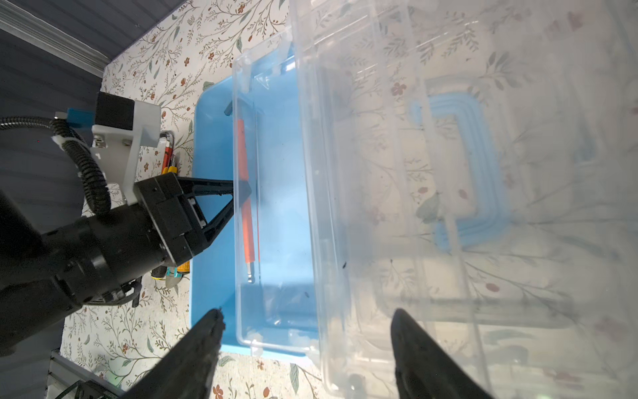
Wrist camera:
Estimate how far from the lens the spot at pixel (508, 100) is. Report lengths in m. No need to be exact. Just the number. 0.19
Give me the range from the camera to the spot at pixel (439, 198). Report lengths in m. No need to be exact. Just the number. 0.20
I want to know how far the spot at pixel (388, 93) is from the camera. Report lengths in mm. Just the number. 237
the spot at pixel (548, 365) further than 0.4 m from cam No
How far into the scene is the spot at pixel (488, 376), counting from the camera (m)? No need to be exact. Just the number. 0.17
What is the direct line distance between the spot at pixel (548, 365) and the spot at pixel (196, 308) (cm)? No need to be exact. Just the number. 29
